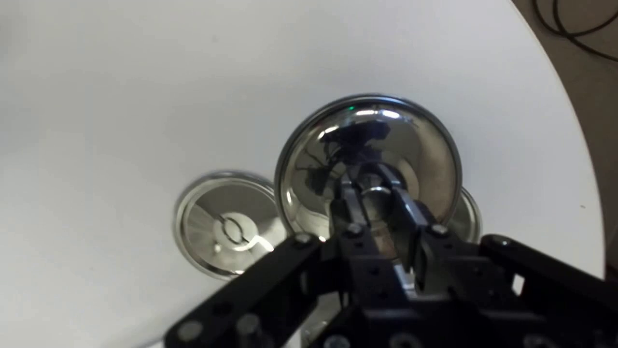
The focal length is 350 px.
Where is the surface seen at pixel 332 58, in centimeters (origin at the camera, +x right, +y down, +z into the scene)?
(1.5, -8.2, 24.8)

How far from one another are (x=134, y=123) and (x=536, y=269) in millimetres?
260

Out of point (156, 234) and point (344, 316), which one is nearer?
point (344, 316)

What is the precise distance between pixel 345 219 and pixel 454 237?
0.044m

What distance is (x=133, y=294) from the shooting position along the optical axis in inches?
12.47

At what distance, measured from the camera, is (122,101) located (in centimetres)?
25.5

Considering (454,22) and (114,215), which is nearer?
(454,22)

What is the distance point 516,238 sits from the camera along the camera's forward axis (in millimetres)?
301

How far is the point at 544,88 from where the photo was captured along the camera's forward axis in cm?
25.6

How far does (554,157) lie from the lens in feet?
0.901

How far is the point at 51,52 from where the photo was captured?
0.793 ft

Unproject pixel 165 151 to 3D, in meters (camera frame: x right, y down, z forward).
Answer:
(-0.110, -0.019, 0.270)

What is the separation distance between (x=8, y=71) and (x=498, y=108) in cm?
34.8

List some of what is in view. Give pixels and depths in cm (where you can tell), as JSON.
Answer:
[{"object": "shiny steel lid", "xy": [431, 154]}, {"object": "loose steel lid", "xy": [232, 224], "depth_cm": 29.2}]

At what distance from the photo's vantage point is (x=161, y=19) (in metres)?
0.236

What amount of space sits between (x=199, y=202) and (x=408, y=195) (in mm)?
183

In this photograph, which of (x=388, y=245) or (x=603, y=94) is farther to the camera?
(x=603, y=94)

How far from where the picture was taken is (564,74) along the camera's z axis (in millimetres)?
1006
